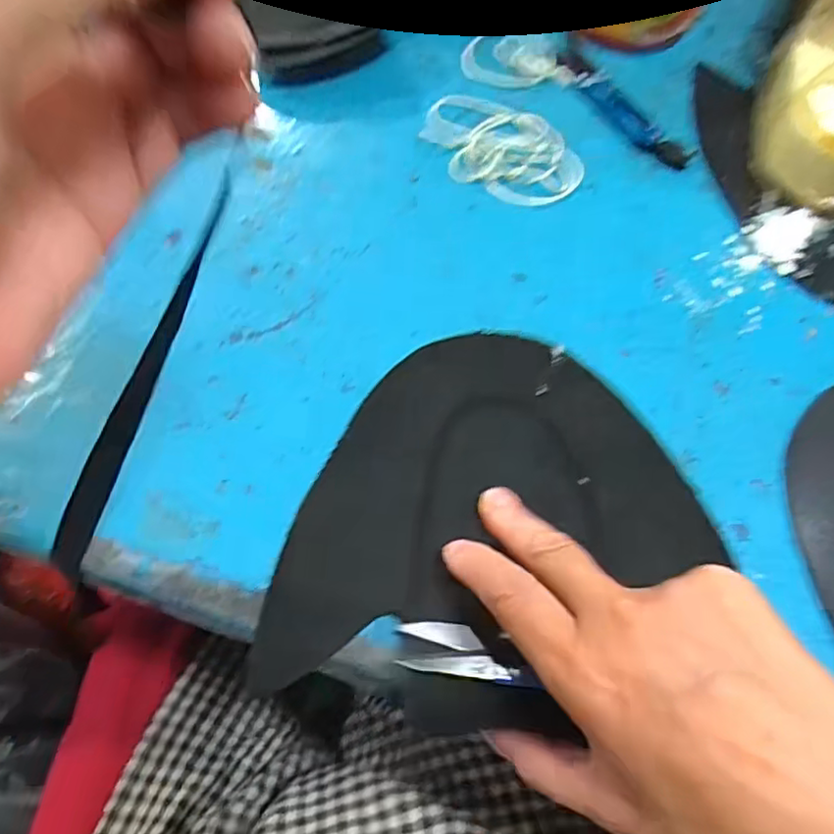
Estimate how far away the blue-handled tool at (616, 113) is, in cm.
38.4
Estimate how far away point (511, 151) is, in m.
0.368
